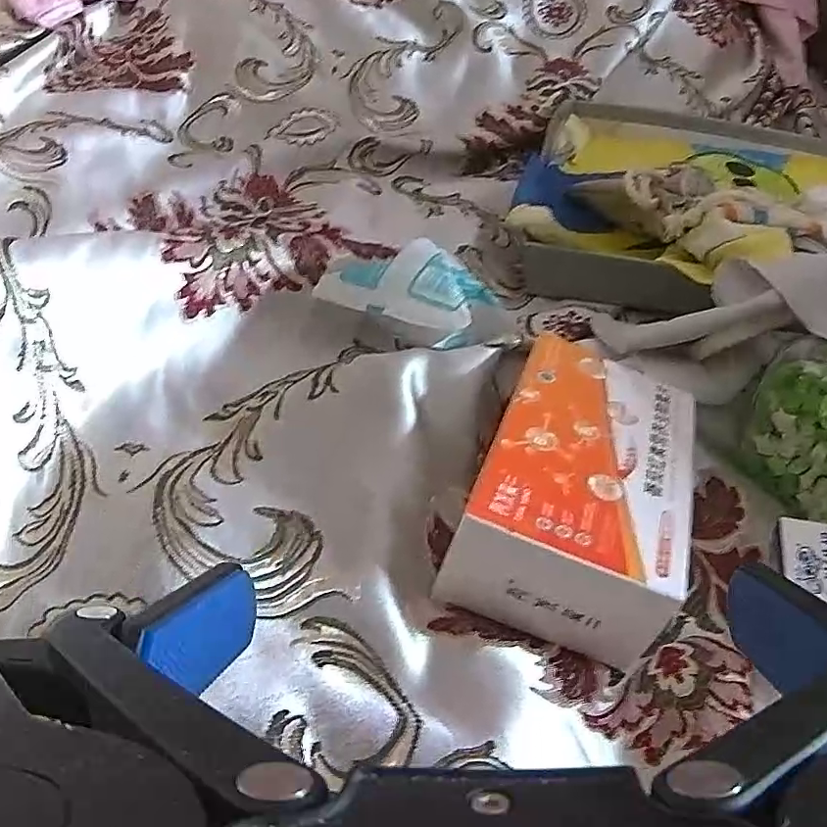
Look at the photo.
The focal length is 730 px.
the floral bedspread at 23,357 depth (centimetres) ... 24.0
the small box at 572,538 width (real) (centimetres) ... 7.6
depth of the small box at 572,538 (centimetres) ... 23.0
